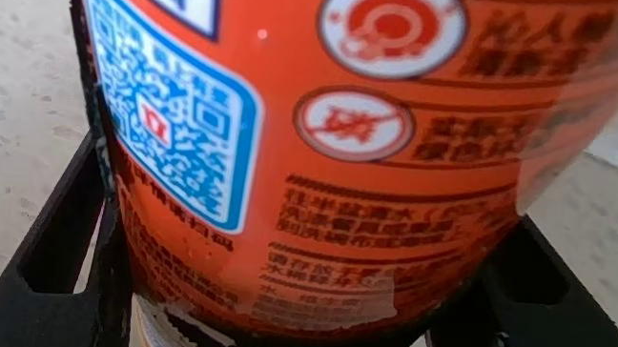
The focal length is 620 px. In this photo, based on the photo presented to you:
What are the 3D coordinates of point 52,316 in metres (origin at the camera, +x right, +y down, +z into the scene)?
(-0.035, 0.019, 0.081)

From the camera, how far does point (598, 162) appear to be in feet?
0.64

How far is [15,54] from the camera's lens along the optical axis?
0.615 ft

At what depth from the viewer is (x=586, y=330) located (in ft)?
0.30

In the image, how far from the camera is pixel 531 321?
0.09m

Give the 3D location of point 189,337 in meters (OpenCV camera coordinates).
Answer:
(-0.019, 0.026, 0.098)

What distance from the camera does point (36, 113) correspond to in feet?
0.59

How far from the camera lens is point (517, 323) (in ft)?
0.29

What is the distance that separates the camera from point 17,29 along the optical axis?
7.54 inches

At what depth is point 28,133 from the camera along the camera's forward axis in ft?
0.58

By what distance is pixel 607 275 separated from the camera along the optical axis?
0.579 feet
